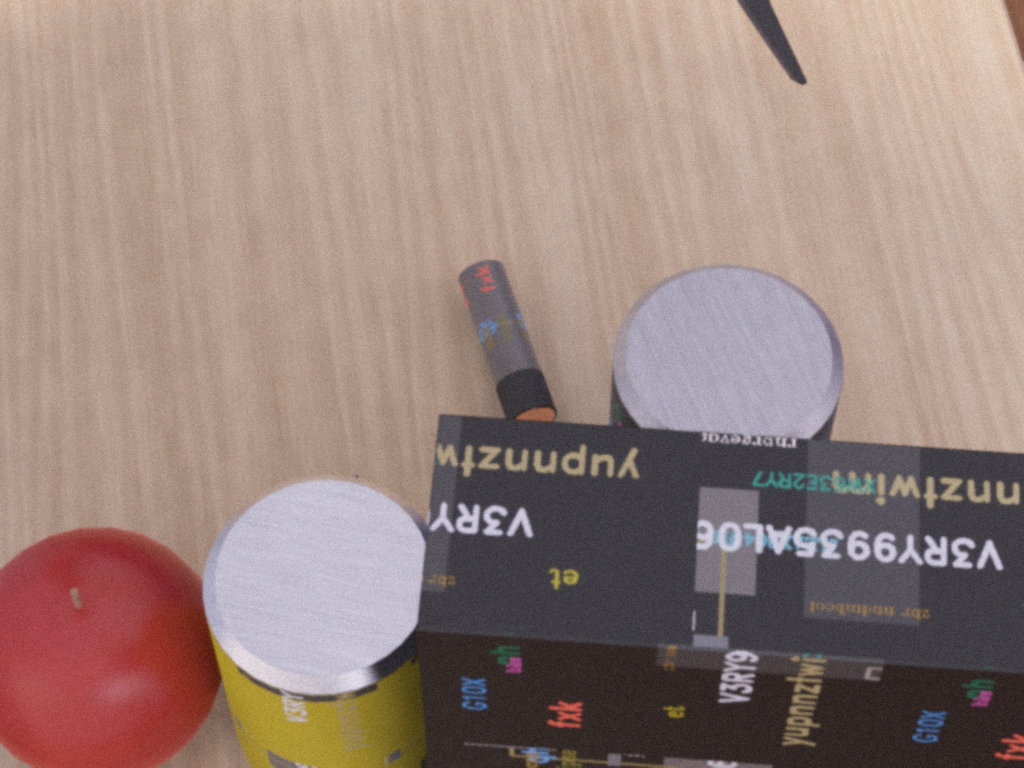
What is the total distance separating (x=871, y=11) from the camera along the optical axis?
40.63 inches

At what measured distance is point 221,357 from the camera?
95.5cm

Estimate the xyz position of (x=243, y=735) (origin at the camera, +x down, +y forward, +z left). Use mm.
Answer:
(115, 846, 88)

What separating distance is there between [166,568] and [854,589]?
0.854 ft

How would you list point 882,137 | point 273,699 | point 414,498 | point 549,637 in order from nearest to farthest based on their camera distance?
1. point 549,637
2. point 273,699
3. point 414,498
4. point 882,137

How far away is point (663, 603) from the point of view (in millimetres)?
672

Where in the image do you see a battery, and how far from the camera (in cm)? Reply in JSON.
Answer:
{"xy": [506, 342], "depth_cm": 93.6}

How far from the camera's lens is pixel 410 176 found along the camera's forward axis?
994 mm

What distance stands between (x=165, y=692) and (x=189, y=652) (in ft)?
0.05

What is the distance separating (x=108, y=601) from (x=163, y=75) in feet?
0.90

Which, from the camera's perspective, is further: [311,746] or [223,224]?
[223,224]

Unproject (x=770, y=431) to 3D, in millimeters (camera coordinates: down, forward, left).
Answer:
(15, 814, -81)

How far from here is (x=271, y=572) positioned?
790 mm

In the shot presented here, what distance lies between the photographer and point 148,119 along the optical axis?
3.305ft

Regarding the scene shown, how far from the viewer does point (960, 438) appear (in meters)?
0.94

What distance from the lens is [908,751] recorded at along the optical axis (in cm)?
71.5

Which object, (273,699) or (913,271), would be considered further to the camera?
(913,271)

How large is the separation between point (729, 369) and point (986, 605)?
174 millimetres
